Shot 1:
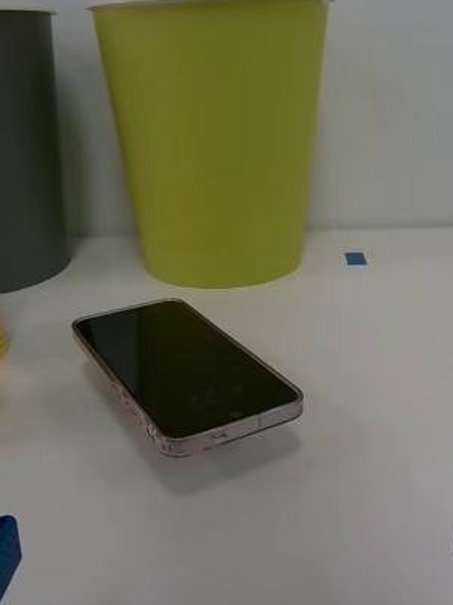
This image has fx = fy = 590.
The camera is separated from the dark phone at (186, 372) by 12.7 inches.
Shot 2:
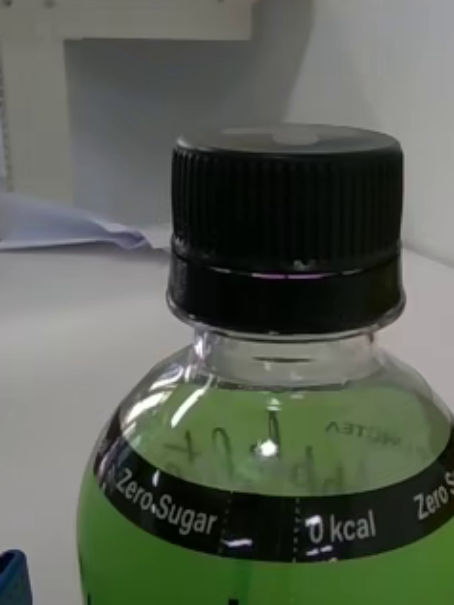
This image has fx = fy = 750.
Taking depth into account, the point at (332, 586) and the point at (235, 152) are 2.0 inches apart.
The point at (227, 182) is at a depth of 3.4 inches.
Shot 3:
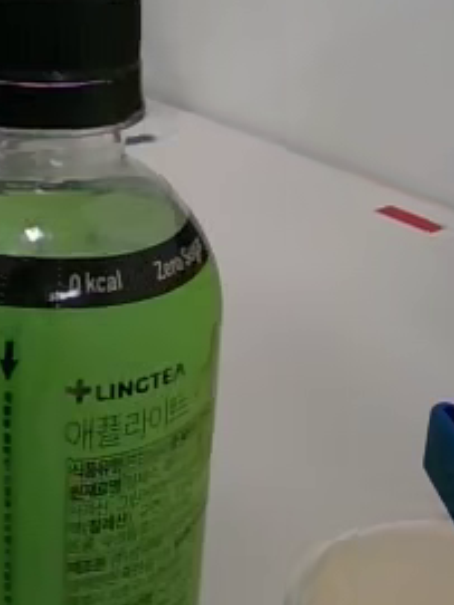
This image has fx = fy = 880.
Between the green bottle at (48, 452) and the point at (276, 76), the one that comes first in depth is the green bottle at (48, 452).
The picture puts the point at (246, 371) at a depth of 16.9 inches.
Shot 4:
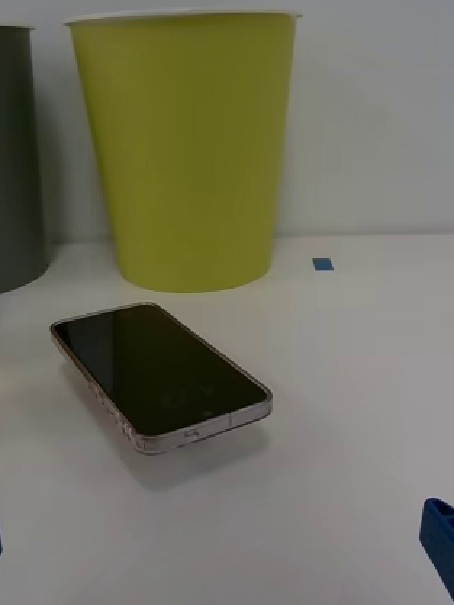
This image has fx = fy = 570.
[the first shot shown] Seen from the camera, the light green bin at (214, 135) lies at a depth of 19.1 inches.
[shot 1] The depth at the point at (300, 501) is 11.1 inches.
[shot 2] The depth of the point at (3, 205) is 31.5 inches.
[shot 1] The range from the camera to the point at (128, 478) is 11.9 inches.
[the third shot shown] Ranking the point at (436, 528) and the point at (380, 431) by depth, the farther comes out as the point at (380, 431).
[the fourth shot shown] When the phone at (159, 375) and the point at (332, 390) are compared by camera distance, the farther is the point at (332, 390).
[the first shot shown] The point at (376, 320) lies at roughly 18.5 inches from the camera.
